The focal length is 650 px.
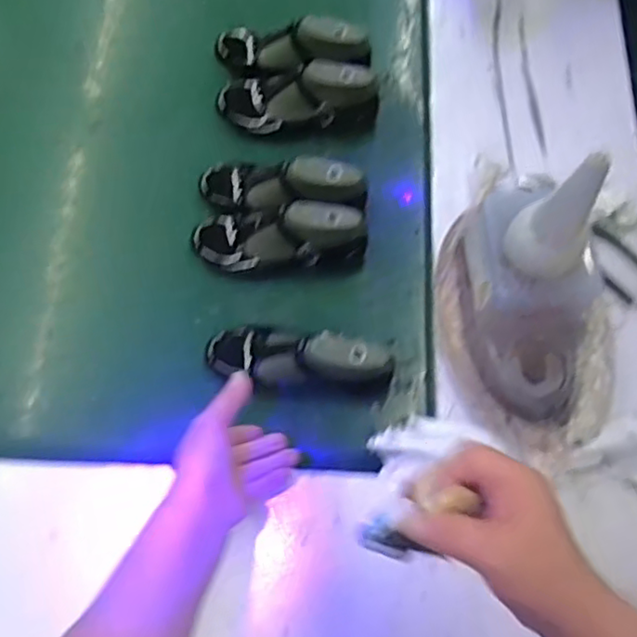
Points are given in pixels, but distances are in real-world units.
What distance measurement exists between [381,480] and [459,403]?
0.372 feet

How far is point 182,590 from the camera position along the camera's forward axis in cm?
45.1

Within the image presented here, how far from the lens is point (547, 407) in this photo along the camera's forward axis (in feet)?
2.174

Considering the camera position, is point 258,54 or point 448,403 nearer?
point 448,403

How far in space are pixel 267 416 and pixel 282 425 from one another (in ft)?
0.066

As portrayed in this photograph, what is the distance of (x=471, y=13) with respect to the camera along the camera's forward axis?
87.0 cm

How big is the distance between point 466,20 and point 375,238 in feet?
1.050

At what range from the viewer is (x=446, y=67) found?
84.4cm

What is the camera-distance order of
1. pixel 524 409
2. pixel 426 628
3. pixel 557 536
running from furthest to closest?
1. pixel 524 409
2. pixel 426 628
3. pixel 557 536

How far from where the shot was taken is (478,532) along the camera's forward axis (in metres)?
0.391

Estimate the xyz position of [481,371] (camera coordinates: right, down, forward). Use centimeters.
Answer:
(17.2, 5.6, 68.6)

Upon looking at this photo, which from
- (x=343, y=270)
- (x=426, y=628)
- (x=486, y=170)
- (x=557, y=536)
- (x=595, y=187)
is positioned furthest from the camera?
(x=343, y=270)

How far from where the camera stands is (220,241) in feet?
2.534

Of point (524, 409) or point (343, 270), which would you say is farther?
point (343, 270)

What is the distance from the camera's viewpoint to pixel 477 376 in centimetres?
68.3

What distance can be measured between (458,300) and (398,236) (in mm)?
159

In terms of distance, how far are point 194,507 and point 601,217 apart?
0.548 meters

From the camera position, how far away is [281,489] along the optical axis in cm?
65.1

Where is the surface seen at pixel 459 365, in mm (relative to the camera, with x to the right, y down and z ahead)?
(149, 50, 689)

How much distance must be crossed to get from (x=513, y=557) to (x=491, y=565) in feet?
0.047

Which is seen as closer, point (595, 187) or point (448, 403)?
point (595, 187)

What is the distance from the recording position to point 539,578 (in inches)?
14.77

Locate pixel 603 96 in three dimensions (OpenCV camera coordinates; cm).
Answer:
(35.8, -28.0, 81.9)
